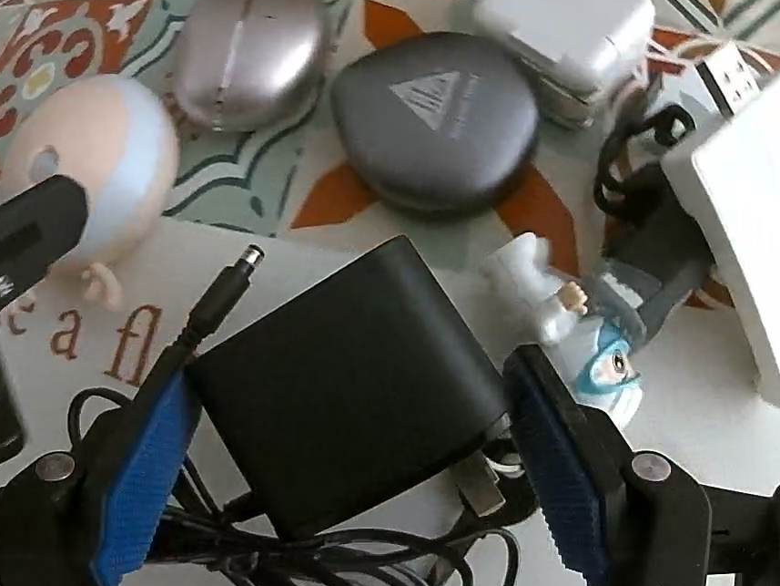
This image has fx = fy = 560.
Q1. If the photo is revealed on screen with an upward wipe, which of the white charger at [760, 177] or the black adapter shows up first?
A1. the black adapter

Q2. Would the claim 'the black adapter sits to the left of the white charger from the camera's view' be a mistake?
A2. no

Q3. Should someone behind the camera, looking the same way, grab the white charger with their left or right hand to avoid reaching across their body?
A3. right

Q4. Scanning this photo from top to bottom, which do you reach first, the black adapter or the white charger?
A4. the white charger

